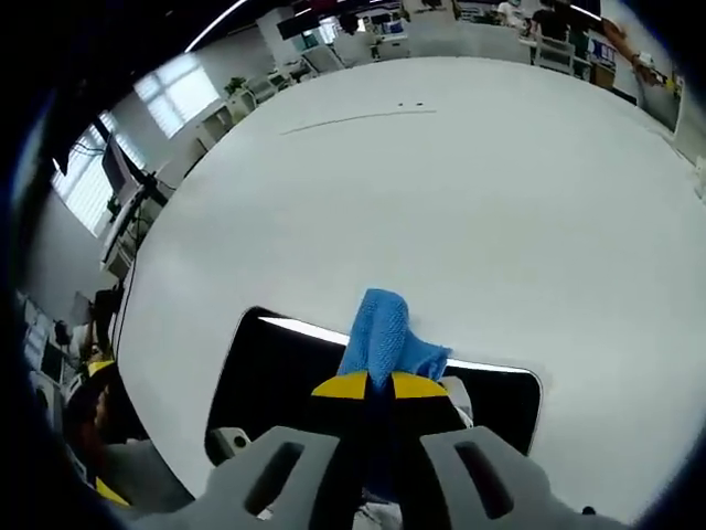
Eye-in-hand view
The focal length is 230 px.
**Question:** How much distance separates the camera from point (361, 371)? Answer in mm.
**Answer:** 105

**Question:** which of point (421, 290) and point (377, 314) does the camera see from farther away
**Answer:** point (421, 290)

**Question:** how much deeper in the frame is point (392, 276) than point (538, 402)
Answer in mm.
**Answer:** 79

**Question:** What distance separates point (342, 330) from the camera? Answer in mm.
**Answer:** 155

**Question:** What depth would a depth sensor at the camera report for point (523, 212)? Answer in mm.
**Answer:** 166

